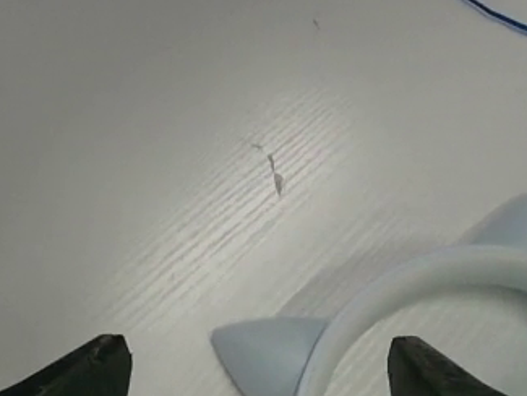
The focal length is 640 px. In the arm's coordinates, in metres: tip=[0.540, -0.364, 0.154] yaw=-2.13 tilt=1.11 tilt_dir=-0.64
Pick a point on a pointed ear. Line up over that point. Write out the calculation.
Pointed ear: at (263, 354)
Where the gripper would land: (222, 379)
Offset right in the image ~ 0.018 m
Offset up in the image ~ 0.011 m
Image right, in the arm's axes = (cos(yaw), sin(yaw)) = (cos(-2.13), sin(-2.13)) = (-0.531, -0.848)
Image up, in the arm's axes = (-sin(yaw), cos(yaw)) = (0.848, -0.531)
Move = offset right * image right + offset up * image up = 0.018 * (-0.531, -0.848) + 0.011 * (0.848, -0.531) = (0.000, -0.021) m
Goal = tip + move = (0.540, -0.364) + (0.000, -0.021) = (0.540, -0.385) m
Distance to move = sqrt(0.000**2 + (-0.021)**2) = 0.021 m
Lined up already (within 0.02 m)? 0.021 >= 0.02, so no
